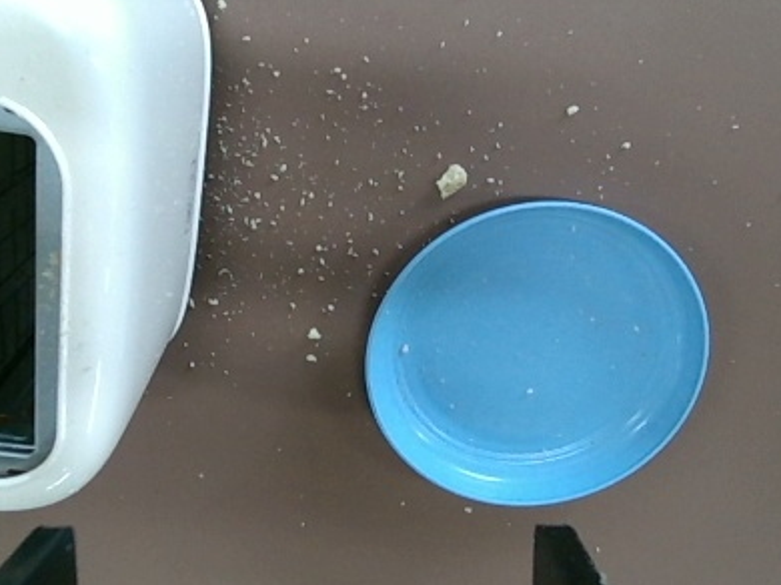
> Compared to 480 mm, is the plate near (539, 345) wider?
No
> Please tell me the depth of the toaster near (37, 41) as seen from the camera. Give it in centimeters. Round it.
The toaster near (37, 41) lies at roughly 24 cm from the camera.
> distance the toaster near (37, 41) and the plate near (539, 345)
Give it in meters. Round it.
The real-world distance between the toaster near (37, 41) and the plate near (539, 345) is approximately 0.33 m.
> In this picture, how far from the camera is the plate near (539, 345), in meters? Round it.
The estimated depth of the plate near (539, 345) from the camera is 0.46 m.
